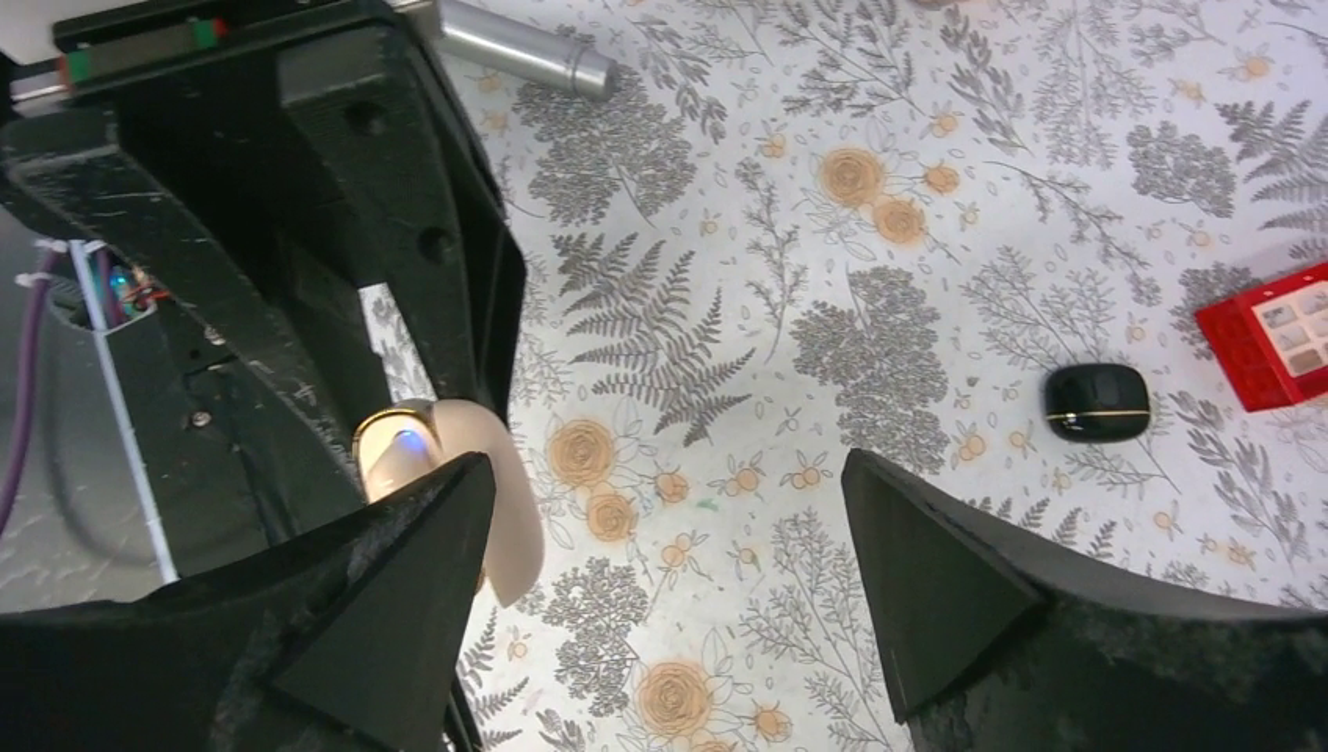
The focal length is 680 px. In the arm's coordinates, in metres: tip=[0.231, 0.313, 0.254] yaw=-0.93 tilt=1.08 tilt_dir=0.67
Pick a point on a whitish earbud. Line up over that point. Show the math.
Whitish earbud: at (417, 434)
Spot straight below the gripper: (697, 502)
Offset right in the picture ≈ -0.063 m
Offset up in the picture ≈ 0.009 m
Picture right, in the arm's axes = (cos(yaw), sin(yaw)) = (cos(-0.93), sin(-0.93)) = (0.598, -0.802)
Picture up, in the arm's axes = (-sin(yaw), cos(yaw)) = (0.802, 0.598)
Move = offset right × picture right + offset up × picture up = -0.063 × (0.598, -0.802) + 0.009 × (0.802, 0.598) = (-0.030, 0.056) m
New position = tip + move = (0.231, 0.313) + (-0.030, 0.056) = (0.201, 0.369) m
Length of the move = √((-0.030)² + 0.056²) = 0.064 m
Lined up already (within 0.02 m)? 0.064 ≥ 0.02, so no
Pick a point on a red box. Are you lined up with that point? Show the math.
Red box: at (1275, 376)
Spot straight below the gripper: (697, 502)
Offset right in the picture ≈ 0.308 m
Offset up in the picture ≈ 0.061 m
Picture right, in the arm's axes = (cos(yaw), sin(yaw)) = (cos(-0.93), sin(-0.93)) = (0.598, -0.802)
Picture up, in the arm's axes = (-sin(yaw), cos(yaw)) = (0.802, 0.598)
Move = offset right × picture right + offset up × picture up = 0.308 × (0.598, -0.802) + 0.061 × (0.802, 0.598) = (0.233, -0.211) m
New position = tip + move = (0.231, 0.313) + (0.233, -0.211) = (0.464, 0.102) m
Length of the move = √(0.233² + (-0.211)²) = 0.314 m
Lined up (within 0.02 m)? 0.314 ≥ 0.02, so no
